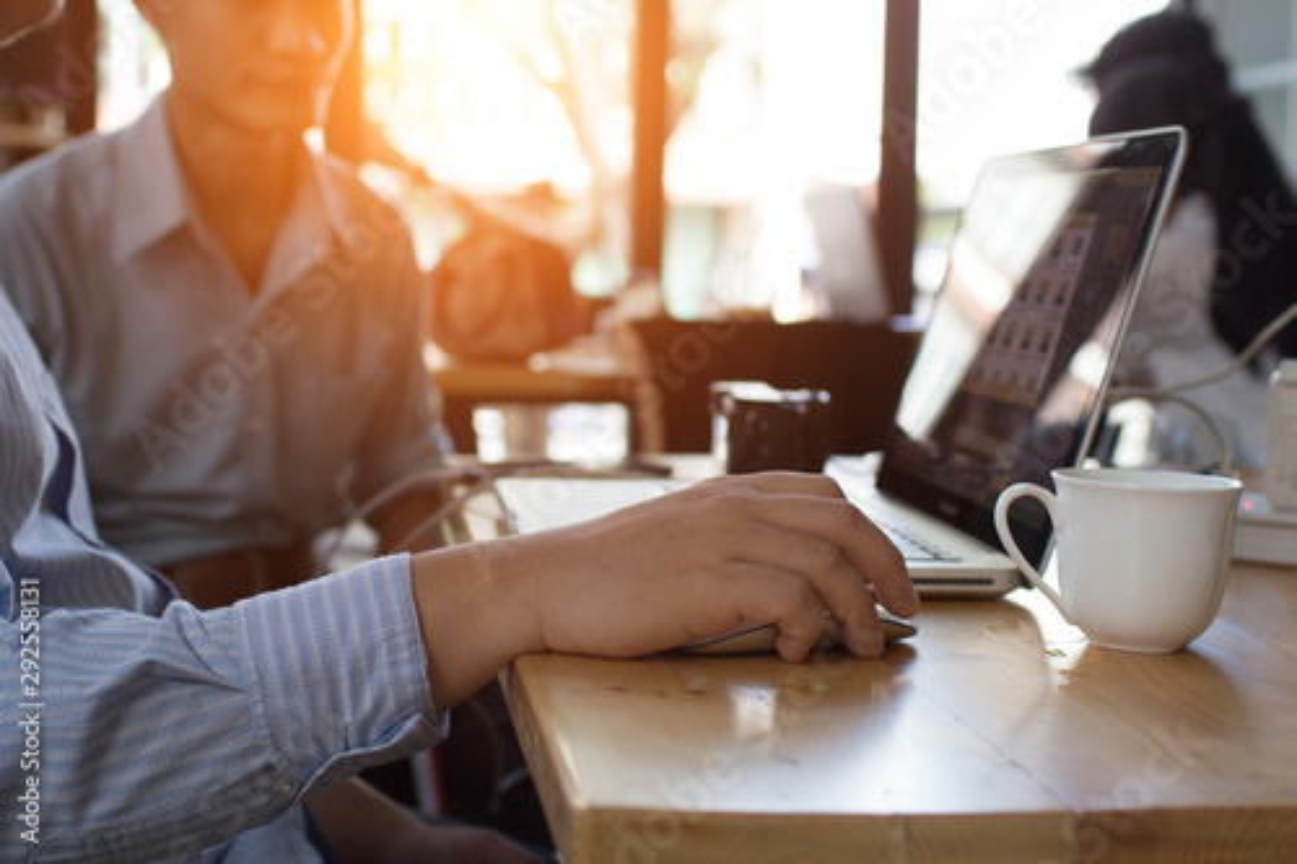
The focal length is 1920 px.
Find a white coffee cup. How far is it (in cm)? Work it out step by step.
Location: (1134, 551)
Edge pixels: (997, 517), (1225, 574)
Apparent size = sqrt((1225 - 997)**2 + (574 - 517)**2) = 235 px
Physical size ~ 10.2 cm
Depth = focal length * physical size / apparent size = 1920 * 10.2 / 235 = 83.3 cm
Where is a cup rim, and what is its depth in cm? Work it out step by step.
Location: (1147, 478)
Edge pixels: (1051, 473), (1241, 486)
Apparent size = sqrt((1241 - 1051)**2 + (486 - 473)**2) = 190 px
Physical size ~ 8.8 cm
Depth = focal length * physical size / apparent size = 1920 * 8.8 / 190 = 88.9 cm
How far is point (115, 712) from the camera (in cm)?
76.8
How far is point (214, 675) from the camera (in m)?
0.779
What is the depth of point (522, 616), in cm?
79.9
